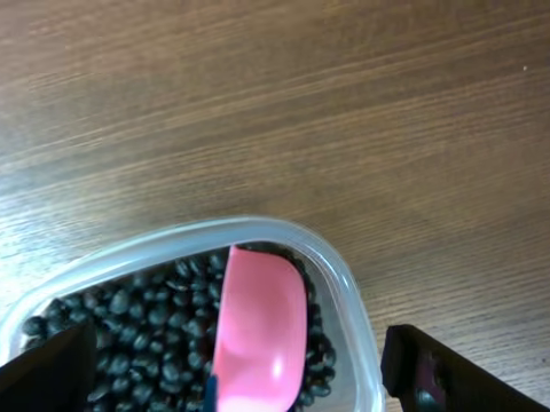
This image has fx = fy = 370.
Increasing the gripper's distance from the bowl seen at (181, 240) requires a lateral move to the right.
Sliding the bowl seen at (181, 240) over to the pink scoop seen at (262, 314) would move it in the image in this vertical direction: down.
